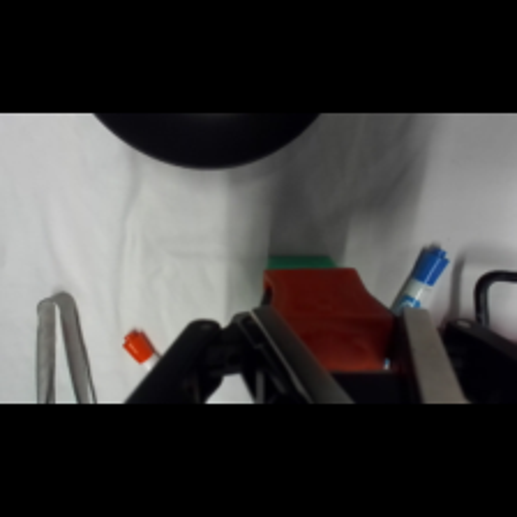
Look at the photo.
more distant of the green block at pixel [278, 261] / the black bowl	the green block
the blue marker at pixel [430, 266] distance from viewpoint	233 millimetres
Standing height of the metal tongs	16 millimetres
